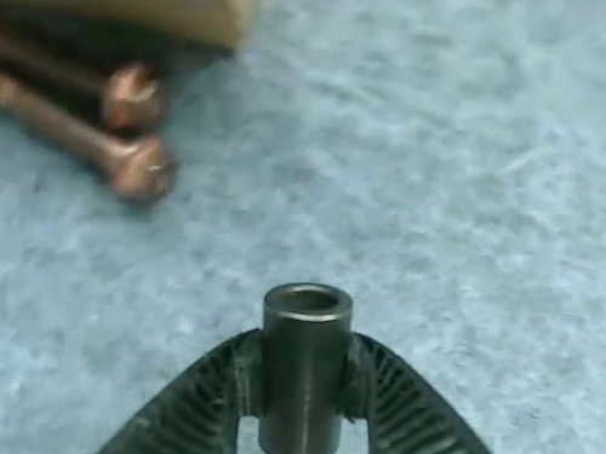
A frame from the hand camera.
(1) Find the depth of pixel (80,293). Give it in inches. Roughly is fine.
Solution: 6
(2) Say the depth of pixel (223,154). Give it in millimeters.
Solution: 158
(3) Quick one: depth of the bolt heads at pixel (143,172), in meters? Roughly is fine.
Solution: 0.15
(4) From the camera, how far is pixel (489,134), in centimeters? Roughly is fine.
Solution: 15
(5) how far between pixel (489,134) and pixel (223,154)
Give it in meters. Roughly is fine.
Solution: 0.08
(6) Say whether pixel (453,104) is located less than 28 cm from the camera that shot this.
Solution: Yes.
